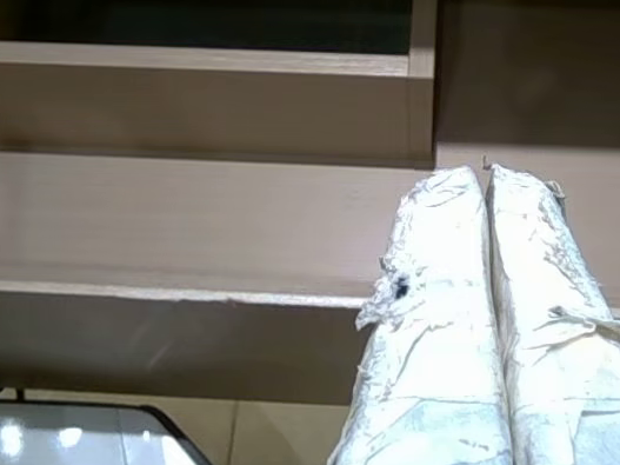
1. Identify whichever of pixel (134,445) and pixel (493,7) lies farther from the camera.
pixel (493,7)
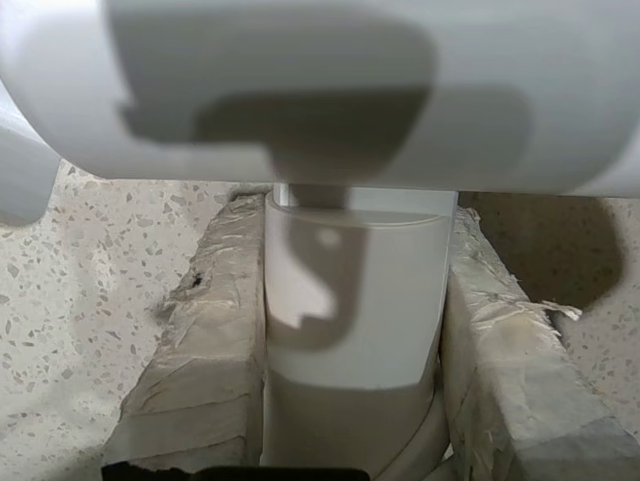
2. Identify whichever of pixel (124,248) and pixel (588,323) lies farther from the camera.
pixel (588,323)
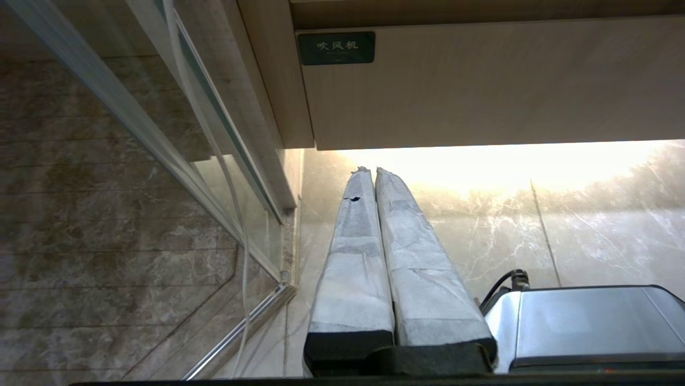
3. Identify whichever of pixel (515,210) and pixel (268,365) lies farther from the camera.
pixel (515,210)
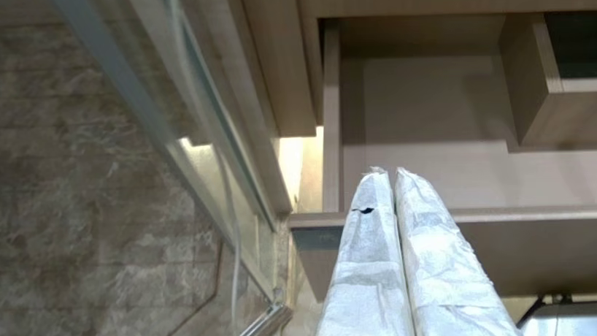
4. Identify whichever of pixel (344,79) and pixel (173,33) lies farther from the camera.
pixel (344,79)
